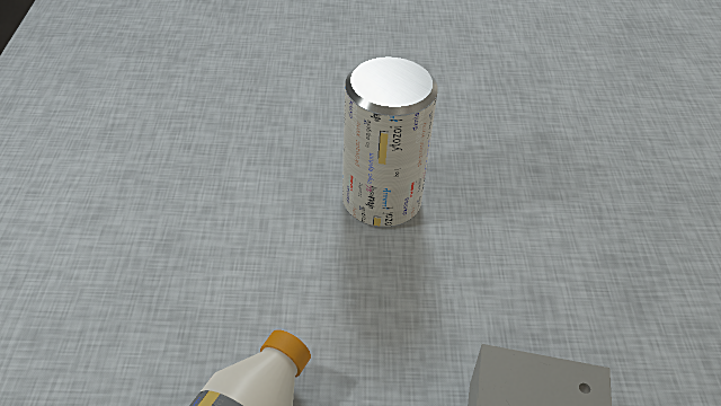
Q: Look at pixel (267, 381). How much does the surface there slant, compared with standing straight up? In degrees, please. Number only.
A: 55
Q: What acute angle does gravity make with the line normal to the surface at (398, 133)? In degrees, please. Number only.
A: 90
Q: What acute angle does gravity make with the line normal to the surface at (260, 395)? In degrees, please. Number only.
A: 24
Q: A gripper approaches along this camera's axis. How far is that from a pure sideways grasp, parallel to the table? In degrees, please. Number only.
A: 46
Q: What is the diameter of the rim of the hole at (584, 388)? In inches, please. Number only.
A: 0.3
